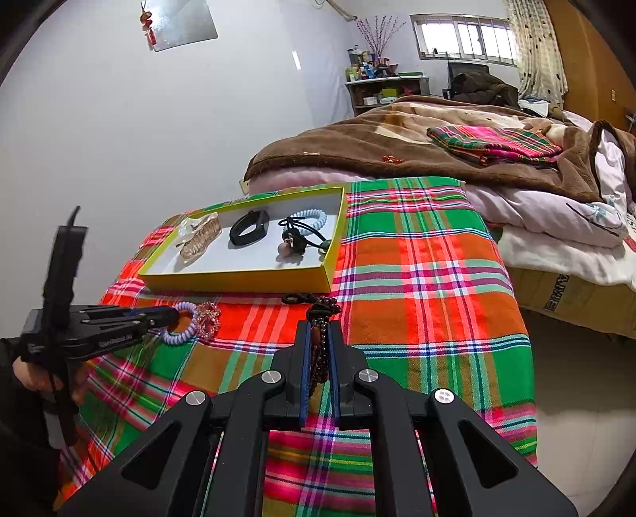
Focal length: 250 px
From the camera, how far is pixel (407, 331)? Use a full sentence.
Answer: Pixel (407, 331) has a depth from the camera of 16.6 centimetres.
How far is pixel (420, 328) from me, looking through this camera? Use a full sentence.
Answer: Pixel (420, 328) appears at a camera distance of 16.5 centimetres.
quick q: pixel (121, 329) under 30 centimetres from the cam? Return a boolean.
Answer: true
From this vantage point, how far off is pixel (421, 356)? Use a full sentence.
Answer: The camera is separated from pixel (421, 356) by 14.9 centimetres.
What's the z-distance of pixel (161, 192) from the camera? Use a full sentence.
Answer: Relative to the camera, pixel (161, 192) sits at a depth of 89.1 centimetres.
